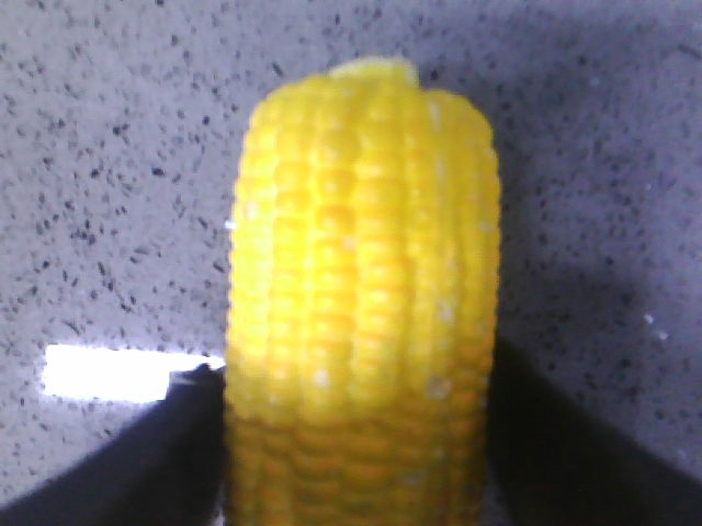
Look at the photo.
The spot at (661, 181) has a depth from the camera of 13.4 centimeters.
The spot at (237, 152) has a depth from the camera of 13.6 centimeters.
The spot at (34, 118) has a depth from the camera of 13.8 centimeters.
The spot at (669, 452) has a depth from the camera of 13.3 centimeters.
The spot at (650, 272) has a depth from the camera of 13.4 centimeters.
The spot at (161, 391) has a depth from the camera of 13.7 centimeters.
